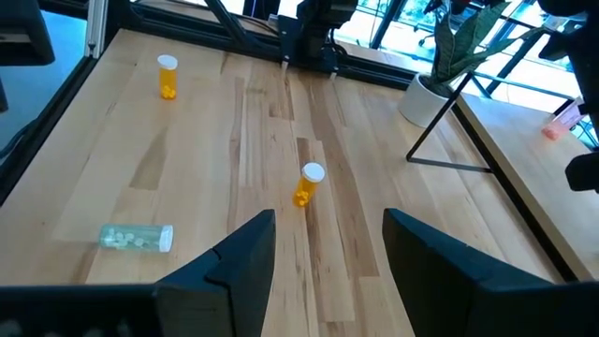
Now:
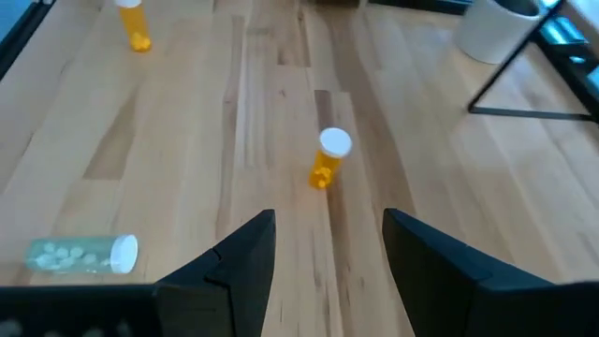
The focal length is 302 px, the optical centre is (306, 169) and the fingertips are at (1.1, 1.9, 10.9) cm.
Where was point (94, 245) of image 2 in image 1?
[143, 232]
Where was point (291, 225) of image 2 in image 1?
[279, 230]
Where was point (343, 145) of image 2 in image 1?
[320, 174]
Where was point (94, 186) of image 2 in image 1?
[137, 193]
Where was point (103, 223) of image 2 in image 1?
[144, 219]
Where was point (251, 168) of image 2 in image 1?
[251, 188]
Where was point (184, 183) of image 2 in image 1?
[203, 196]
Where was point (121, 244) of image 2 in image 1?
[165, 231]
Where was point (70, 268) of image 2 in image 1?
[126, 246]
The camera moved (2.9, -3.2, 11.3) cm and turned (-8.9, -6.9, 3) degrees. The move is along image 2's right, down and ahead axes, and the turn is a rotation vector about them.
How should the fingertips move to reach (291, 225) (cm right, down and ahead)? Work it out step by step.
Same point in image 1: (279, 230)
Lens distortion: small
With the camera's turn undone = (279, 230) rotated by (8.9, 6.9, -3) degrees = (318, 182)
Disparity in y = 182 - 225 = -43 px
Pixels from centre = 182 - 169 = 13 px
Depth = (focal length * move down - pixels from centre * move ahead) / disparity = (302 * (-3.2) - 13 * 11.3) / (-43) = (-966.4 - 146.9) / (-43) = -1113.3 / (-43) = 25.9 cm
Right of the camera = (x - centre x) * depth / focal length = (291 - 306) * 25.9 / 302 = -1.3 cm
Down from the camera = (y - centre y) * depth / focal length = (225 - 169) * 25.9 / 302 = 4.8 cm
Offset = (right, down, depth) - fingertips = (-1.3, 4.8, 25.9) - (1.1, 1.9, 10.9) = (-2.4, 2.9, 15.0) cm
Between the fingers? no
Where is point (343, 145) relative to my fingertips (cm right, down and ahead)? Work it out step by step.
Same point in image 1: (320, 174)
Lens distortion: small
With the camera's turn undone = (320, 174) rotated by (8.9, 6.9, -3) degrees = (356, 125)
Disparity in y = 125 - 145 = -20 px
Pixels from centre = 125 - 169 = -44 px
Depth = (focal length * move down - pixels from centre * move ahead) / disparity = (302 * (-3.2) - (-44) * 11.3) / (-20) = (-966.4 - (-497.2)) / (-20) = -469.2 / (-20) = 23.5 cm
Right of the camera = (x - centre x) * depth / focal length = (343 - 306) * 23.5 / 302 = 2.9 cm
Down from the camera = (y - centre y) * depth / focal length = (145 - 169) * 23.5 / 302 = -1.9 cm
Offset = (right, down, depth) - fingertips = (2.9, -1.9, 23.5) - (1.1, 1.9, 10.9) = (1.8, -3.8, 12.6) cm
Between the fingers? no
